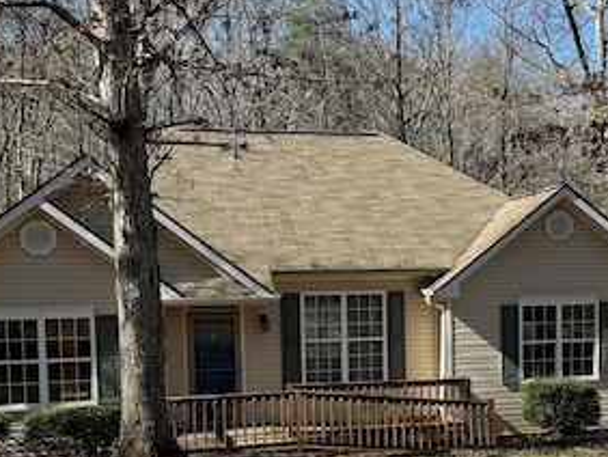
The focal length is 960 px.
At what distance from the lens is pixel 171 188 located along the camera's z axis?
64.2 feet

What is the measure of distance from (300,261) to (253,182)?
3.27 m

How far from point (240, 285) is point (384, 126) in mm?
20743

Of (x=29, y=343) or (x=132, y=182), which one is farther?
(x=29, y=343)

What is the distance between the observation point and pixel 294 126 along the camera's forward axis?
35741 millimetres

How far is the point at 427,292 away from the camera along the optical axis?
17412 mm

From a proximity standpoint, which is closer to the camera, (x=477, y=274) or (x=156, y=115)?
(x=477, y=274)

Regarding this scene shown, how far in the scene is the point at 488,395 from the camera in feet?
56.5

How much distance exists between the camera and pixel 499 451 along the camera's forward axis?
45.9ft

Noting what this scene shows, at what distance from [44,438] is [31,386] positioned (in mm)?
1067

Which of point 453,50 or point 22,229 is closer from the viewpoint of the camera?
point 22,229

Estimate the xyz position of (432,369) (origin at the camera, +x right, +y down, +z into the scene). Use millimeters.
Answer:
(2433, 2675, 17909)

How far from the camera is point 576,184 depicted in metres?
33.5

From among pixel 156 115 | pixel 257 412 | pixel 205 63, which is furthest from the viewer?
pixel 156 115

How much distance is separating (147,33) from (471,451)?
7553 millimetres

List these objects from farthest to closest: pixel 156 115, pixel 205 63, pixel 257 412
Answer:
pixel 156 115, pixel 257 412, pixel 205 63

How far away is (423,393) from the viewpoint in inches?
674

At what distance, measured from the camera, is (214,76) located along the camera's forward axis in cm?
1250

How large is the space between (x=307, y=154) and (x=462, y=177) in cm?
352

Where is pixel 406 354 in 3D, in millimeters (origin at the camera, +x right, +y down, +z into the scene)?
(1942, 2390, 17966)

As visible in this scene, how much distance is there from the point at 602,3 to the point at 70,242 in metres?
14.2

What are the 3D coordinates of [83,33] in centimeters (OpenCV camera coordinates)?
(-243, -213, 1119)

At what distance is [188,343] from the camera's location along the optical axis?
17216mm
